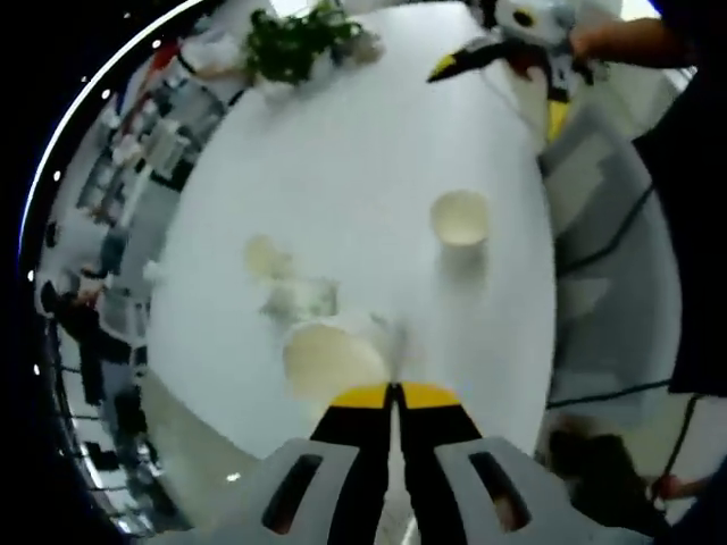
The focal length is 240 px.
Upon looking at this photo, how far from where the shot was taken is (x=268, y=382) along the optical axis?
37.9 centimetres

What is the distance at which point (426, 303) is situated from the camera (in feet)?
1.115

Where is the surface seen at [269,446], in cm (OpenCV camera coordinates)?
(-23.3, 33.0, 34.9)

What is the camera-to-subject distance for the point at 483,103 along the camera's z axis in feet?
1.333

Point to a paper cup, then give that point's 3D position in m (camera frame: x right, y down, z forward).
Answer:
(328, 359), at (-0.031, 0.041, 0.117)

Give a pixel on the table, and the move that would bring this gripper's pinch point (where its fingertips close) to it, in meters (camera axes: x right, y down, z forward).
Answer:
(340,147), offset (-0.103, -0.340, 0.343)

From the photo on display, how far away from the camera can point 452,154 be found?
0.389 m

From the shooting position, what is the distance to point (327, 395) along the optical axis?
11.7 centimetres

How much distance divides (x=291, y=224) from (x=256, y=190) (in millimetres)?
193

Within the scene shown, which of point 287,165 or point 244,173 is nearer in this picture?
point 287,165

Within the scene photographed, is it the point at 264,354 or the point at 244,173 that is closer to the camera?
the point at 264,354

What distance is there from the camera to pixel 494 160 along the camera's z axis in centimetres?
36.5

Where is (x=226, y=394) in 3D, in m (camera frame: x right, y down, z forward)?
(-0.356, 0.255, 0.401)

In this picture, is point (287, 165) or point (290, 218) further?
point (287, 165)

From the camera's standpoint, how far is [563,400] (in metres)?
0.238

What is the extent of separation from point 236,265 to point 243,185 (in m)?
0.241

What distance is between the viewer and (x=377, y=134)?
449 mm

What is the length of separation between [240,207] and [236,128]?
0.509 metres

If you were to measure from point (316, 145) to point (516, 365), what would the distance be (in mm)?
592
